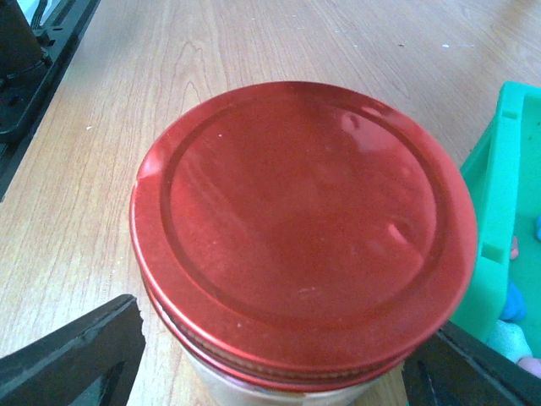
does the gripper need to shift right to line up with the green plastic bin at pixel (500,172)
Yes
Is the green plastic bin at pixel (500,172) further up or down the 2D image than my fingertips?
Up
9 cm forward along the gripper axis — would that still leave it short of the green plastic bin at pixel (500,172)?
No
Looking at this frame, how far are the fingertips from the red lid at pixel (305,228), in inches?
1.8 in
